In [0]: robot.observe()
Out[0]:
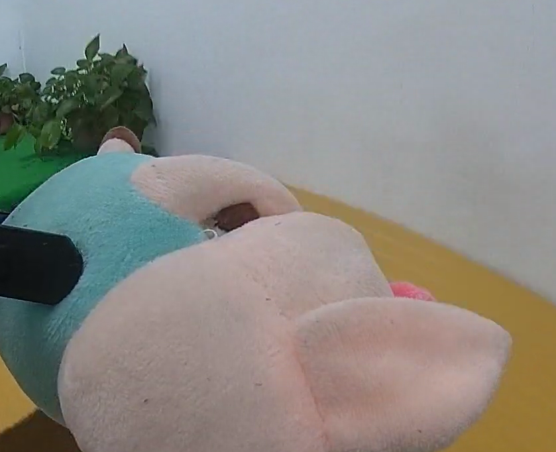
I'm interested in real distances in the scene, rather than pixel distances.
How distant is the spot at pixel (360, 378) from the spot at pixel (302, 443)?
0.7 inches.
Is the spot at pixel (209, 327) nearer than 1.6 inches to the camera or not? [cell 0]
No.
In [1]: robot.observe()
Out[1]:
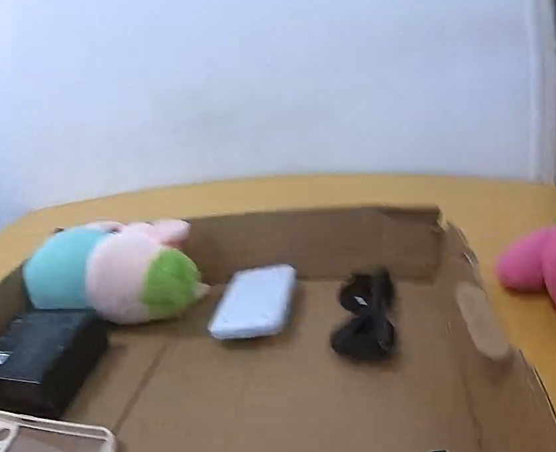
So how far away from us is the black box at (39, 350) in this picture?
10.8 inches.
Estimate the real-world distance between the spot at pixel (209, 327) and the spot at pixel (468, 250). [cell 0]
25.8 inches.
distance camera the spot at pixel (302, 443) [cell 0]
2.8 inches.
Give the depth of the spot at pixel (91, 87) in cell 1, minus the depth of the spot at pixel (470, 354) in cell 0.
31.4 inches.
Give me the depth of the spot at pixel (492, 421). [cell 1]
8.2 inches.
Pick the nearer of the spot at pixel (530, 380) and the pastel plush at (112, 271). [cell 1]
The spot at pixel (530, 380).
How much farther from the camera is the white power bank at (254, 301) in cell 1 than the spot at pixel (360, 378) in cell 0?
10.9 inches.
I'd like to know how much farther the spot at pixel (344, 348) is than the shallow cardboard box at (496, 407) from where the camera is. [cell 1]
3.9 inches.
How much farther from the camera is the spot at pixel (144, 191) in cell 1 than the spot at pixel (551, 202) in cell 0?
16.3 inches.
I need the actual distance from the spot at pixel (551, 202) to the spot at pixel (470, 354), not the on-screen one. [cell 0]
22.9 inches.
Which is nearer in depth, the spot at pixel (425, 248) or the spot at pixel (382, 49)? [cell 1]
The spot at pixel (425, 248).
